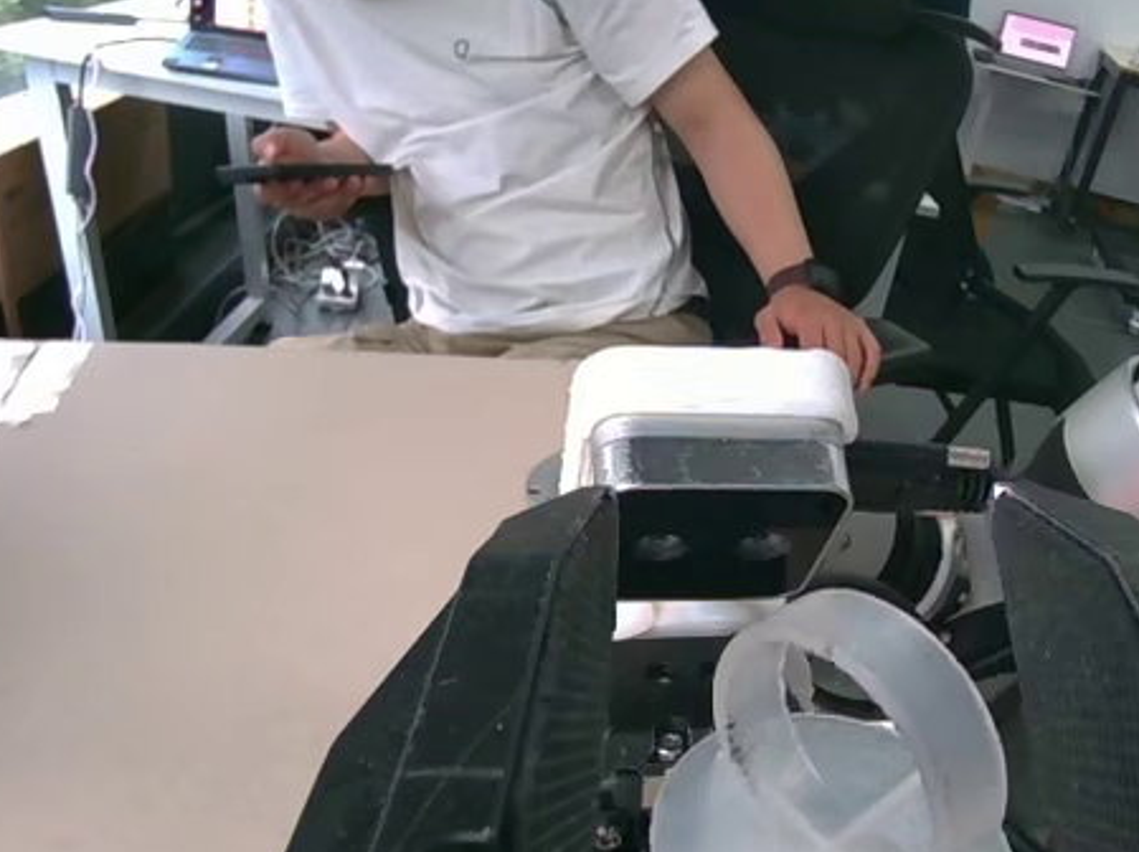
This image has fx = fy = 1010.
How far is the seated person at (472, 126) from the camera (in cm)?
97.7
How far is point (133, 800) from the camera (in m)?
0.34
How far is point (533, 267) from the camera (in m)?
1.04
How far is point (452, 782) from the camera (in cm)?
6.1
